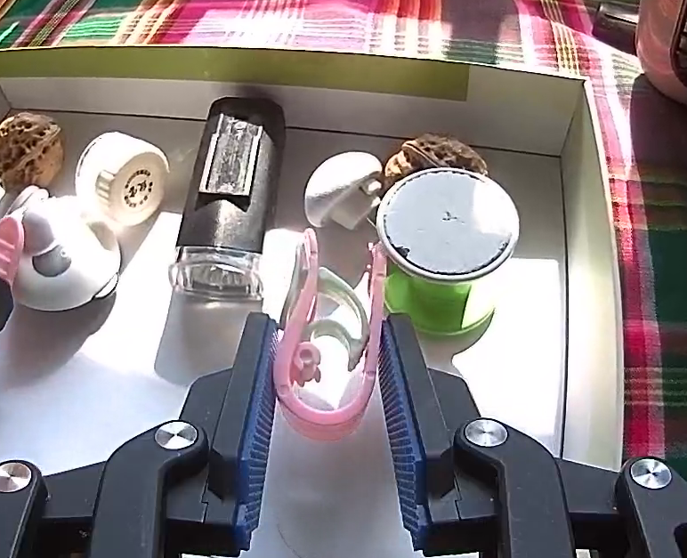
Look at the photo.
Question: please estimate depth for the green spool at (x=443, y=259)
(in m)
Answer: 0.12 m

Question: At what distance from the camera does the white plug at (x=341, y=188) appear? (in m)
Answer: 0.15 m

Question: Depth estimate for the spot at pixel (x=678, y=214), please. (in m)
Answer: 0.16 m

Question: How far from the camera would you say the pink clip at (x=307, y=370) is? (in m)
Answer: 0.11 m

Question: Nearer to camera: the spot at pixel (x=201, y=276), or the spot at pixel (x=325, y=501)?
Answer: the spot at pixel (x=325, y=501)

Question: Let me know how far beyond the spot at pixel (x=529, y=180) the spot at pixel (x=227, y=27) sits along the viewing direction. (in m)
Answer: 0.06 m

